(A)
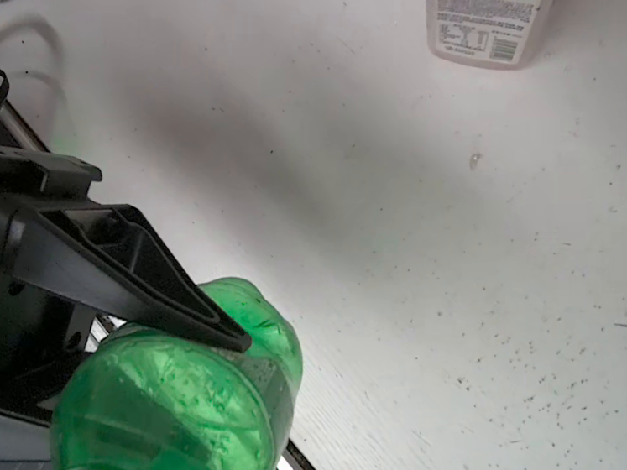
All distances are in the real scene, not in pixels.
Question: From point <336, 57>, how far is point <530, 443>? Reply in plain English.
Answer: Between point <336, 57> and point <530, 443>, the distance is 27.3cm.

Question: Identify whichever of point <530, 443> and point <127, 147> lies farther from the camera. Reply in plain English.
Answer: When point <530, 443> and point <127, 147> are compared by camera distance, the farther is point <127, 147>.

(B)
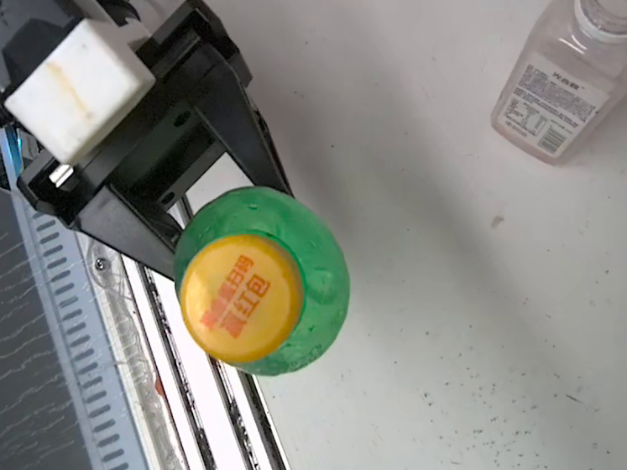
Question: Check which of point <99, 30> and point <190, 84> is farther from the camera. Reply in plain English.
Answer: As for point <99, 30> and point <190, 84>, the farther away is point <190, 84>.

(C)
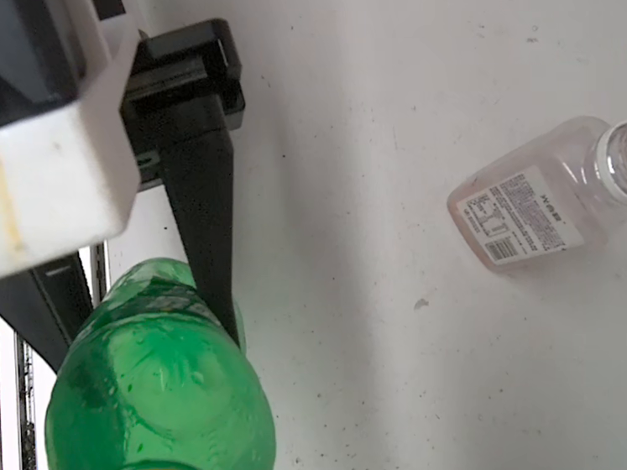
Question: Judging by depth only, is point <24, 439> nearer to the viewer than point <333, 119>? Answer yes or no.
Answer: yes

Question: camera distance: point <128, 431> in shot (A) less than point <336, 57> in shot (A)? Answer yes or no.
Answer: yes

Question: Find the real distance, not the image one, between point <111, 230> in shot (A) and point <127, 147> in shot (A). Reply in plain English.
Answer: The distance from point <111, 230> in shot (A) to point <127, 147> in shot (A) is 25.4cm.

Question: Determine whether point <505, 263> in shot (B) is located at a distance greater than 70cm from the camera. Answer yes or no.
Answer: no

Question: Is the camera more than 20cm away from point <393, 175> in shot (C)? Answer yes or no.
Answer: yes

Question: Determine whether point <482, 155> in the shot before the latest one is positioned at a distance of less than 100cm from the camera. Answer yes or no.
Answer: yes

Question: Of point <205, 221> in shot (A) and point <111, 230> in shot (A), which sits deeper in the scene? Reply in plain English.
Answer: Of point <205, 221> in shot (A) and point <111, 230> in shot (A), the one with the larger depth is point <205, 221> in shot (A).

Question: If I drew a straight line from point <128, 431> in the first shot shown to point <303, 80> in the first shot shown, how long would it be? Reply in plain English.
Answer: Straight-line distance, point <128, 431> in the first shot shown to point <303, 80> in the first shot shown: 30.4cm.

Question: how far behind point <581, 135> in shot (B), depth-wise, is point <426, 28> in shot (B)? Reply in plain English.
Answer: Taking point <581, 135> in shot (B) as the reference, point <426, 28> in shot (B) is farther away by 8.7cm.

